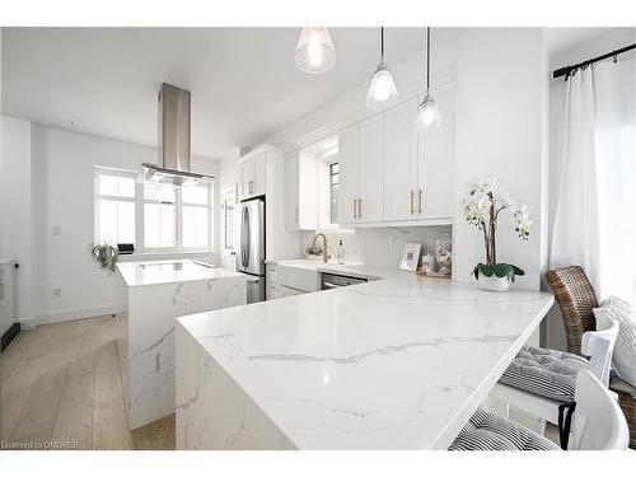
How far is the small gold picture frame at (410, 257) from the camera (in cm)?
246.4
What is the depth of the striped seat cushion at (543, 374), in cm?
102.6
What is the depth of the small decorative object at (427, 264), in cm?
229.9
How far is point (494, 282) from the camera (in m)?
1.524
